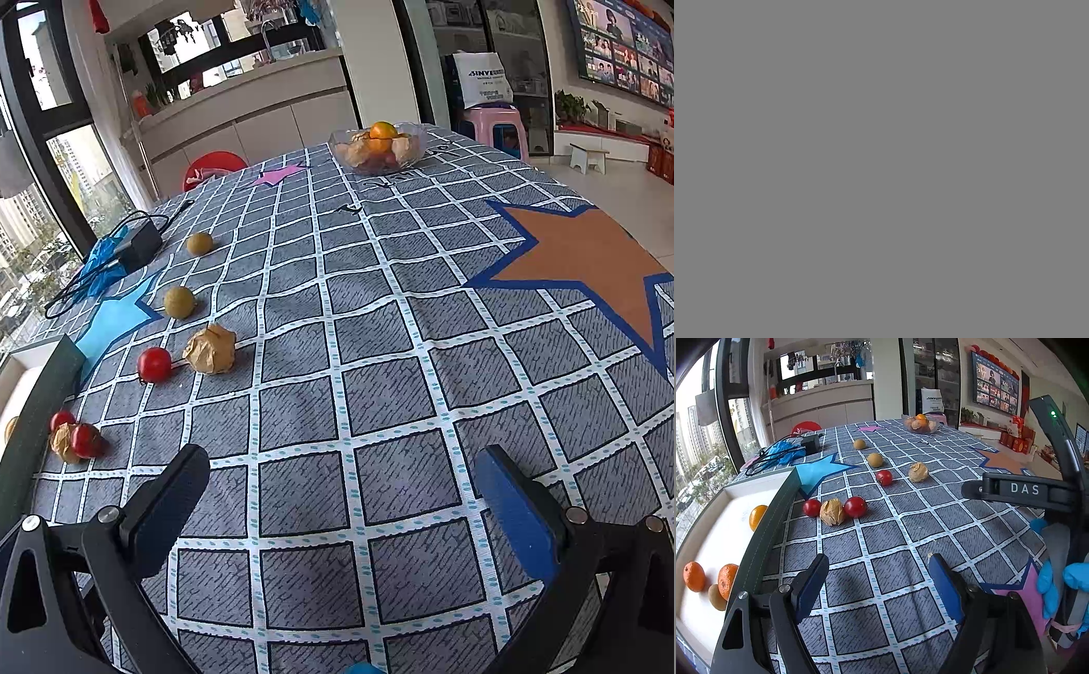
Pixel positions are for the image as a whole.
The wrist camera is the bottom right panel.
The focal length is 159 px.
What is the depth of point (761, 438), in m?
1.175
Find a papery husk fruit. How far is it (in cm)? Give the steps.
Location: (831, 512)
Endpoints: (826, 500), (836, 525)
Size in the image = √((836 - 826)² + (525 - 500)²) = 27 px
Physical size ≈ 2.8 cm
Depth = focal length × physical size / size in the image = 159 × 2.8 / 27 = 16.5 cm
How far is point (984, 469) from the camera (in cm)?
25.2
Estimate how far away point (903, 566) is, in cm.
12.6
